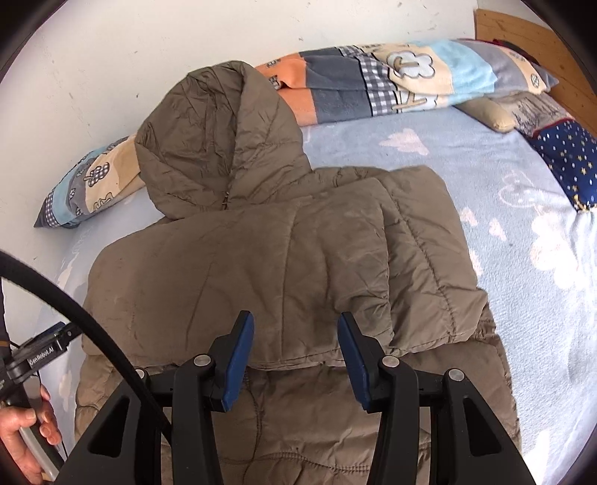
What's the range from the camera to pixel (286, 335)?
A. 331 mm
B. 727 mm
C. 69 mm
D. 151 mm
D. 151 mm
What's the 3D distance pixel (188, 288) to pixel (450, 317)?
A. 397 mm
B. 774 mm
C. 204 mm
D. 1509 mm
C. 204 mm
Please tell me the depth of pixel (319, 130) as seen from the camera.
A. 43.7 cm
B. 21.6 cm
A. 43.7 cm
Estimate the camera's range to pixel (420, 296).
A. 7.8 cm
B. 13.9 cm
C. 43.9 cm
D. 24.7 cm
B. 13.9 cm
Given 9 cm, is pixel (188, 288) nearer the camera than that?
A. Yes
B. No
B. No
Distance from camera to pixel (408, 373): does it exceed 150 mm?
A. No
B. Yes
A. No
